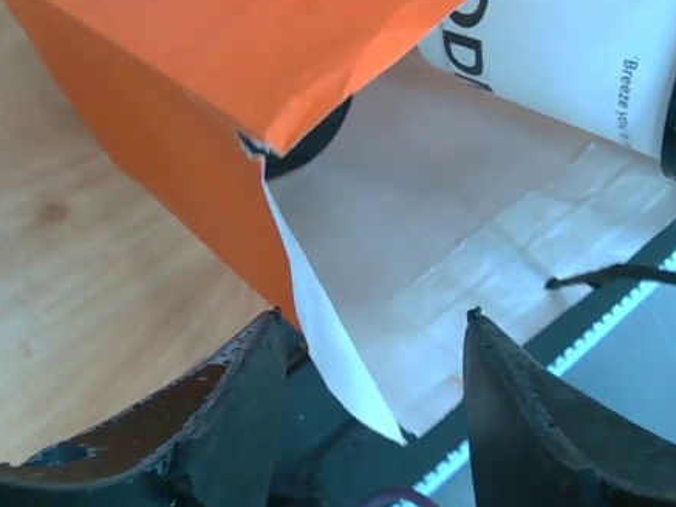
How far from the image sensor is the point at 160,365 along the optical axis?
1.286ft

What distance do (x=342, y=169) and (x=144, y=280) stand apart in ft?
0.443

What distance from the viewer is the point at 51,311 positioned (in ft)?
1.218

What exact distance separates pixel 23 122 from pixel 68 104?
0.081 feet

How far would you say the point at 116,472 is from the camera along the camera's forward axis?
0.065m

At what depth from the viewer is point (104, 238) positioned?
0.380 meters

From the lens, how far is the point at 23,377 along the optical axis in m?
0.367

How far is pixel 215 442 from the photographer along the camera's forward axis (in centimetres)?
8.2

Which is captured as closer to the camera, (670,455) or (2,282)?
(670,455)

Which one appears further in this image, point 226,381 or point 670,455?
point 226,381

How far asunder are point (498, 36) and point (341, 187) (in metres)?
0.201

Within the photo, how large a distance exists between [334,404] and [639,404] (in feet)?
0.860

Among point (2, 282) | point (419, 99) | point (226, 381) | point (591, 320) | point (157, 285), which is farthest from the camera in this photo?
point (591, 320)

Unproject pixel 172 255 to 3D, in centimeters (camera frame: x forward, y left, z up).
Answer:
(39.3, 9.5, -0.1)

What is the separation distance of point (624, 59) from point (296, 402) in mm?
295

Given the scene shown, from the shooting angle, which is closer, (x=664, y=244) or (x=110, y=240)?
(x=110, y=240)

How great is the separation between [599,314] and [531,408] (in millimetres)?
449

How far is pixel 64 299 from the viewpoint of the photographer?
37.3cm

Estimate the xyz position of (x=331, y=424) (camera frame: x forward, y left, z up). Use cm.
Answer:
(42.8, 0.3, -10.9)

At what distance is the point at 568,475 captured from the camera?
6.7 cm

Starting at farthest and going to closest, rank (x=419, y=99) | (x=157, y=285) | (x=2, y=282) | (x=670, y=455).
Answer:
1. (x=419, y=99)
2. (x=157, y=285)
3. (x=2, y=282)
4. (x=670, y=455)

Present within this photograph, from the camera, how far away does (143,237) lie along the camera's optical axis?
387 mm

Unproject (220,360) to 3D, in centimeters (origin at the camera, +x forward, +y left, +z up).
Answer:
(11.1, 1.9, -1.8)
